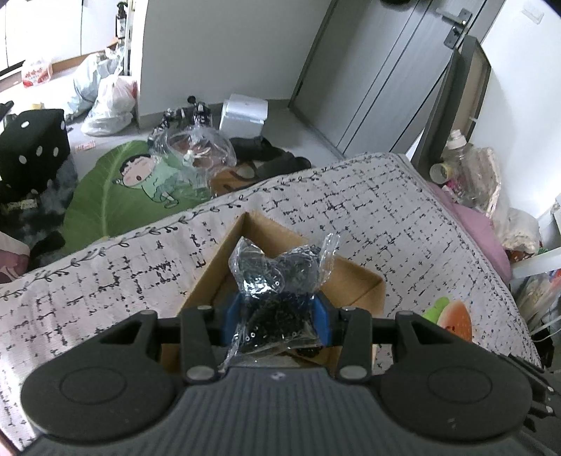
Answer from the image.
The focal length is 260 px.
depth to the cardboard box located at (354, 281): 240 mm.
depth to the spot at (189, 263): 278 mm.
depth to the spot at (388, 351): 284 mm.
